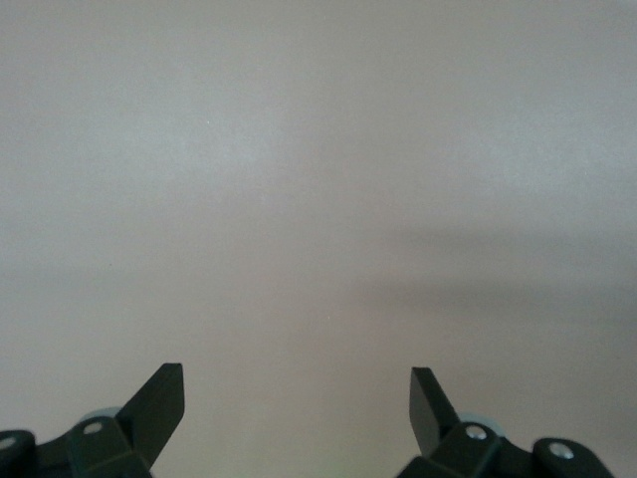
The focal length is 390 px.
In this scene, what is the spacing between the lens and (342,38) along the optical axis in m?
0.550

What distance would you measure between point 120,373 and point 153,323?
106 mm

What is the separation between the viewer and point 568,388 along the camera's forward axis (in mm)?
611

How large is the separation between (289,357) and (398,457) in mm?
251

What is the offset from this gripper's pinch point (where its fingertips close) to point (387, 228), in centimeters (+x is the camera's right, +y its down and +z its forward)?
(11.0, -8.5, 42.1)

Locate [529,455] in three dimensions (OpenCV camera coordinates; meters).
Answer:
(0.056, 0.057, 0.103)

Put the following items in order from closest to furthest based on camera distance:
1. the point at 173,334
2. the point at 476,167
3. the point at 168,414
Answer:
the point at 168,414, the point at 476,167, the point at 173,334

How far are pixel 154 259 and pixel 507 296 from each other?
0.551 m

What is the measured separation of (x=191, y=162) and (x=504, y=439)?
561 millimetres

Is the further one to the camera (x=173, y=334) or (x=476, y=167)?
(x=173, y=334)

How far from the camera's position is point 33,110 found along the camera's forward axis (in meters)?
0.573

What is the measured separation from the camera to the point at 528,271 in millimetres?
589

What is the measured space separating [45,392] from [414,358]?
0.611m

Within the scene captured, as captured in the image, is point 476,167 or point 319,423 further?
point 319,423

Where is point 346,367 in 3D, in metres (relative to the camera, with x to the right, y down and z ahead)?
(0.040, 0.199, 0.617)

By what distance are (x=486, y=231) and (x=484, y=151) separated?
118 millimetres

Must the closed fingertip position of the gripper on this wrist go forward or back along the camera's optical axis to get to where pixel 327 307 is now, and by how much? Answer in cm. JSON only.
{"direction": "forward", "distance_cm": 44.0}

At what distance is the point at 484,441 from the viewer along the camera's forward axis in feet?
0.331

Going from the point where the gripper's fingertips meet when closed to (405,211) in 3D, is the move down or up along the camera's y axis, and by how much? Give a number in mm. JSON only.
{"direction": "up", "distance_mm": 110}

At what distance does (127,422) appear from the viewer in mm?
114

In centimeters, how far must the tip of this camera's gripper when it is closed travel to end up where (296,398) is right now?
50.1

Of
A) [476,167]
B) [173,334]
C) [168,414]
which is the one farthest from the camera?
[173,334]

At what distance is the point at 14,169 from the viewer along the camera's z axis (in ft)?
1.923

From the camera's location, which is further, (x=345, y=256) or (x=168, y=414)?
(x=345, y=256)

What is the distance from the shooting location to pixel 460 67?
55.1 cm

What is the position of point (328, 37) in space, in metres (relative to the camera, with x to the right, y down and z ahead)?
(0.011, -0.295, 0.550)

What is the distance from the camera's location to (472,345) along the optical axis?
606 millimetres
